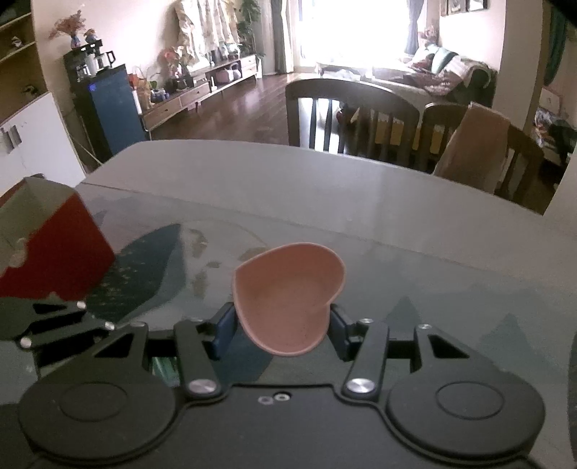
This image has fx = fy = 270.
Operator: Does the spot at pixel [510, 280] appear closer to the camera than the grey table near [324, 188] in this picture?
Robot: Yes
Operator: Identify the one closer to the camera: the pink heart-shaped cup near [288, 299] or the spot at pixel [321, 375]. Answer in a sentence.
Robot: Checking the pink heart-shaped cup near [288, 299] against the spot at pixel [321, 375], the one with less depth is the pink heart-shaped cup near [288, 299].
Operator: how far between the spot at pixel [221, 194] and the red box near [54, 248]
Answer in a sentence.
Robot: The spot at pixel [221, 194] and the red box near [54, 248] sit about 9.4 in from each other.
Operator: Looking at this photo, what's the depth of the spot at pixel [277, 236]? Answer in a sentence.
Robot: The spot at pixel [277, 236] has a depth from the camera of 12.3 in.
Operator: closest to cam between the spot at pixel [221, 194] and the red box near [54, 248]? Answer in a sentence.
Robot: Of the two, the spot at pixel [221, 194] and the red box near [54, 248], the one nearest the camera is the red box near [54, 248].
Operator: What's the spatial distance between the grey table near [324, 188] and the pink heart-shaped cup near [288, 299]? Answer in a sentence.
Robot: distance from the grey table near [324, 188] to the pink heart-shaped cup near [288, 299] is roughly 10.0 in
